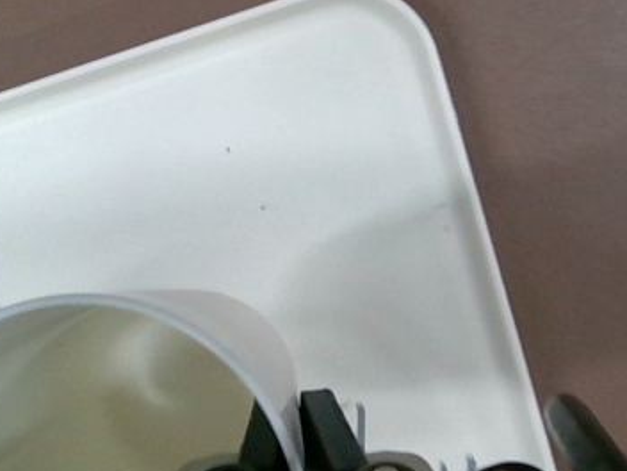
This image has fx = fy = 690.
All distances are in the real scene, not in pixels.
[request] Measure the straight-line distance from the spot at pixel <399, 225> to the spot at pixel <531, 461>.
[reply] Roughly 9.8 centimeters
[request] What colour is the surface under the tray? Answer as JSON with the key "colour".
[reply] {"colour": "brown"}
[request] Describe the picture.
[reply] A gripper holds the edge of a pale cup-like container over a white tray with a rounded corner, on a brown surface.
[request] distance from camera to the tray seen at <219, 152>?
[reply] Roughly 25.6 centimeters
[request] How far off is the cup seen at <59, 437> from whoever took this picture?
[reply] Roughly 18.6 centimeters
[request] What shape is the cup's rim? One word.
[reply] Round
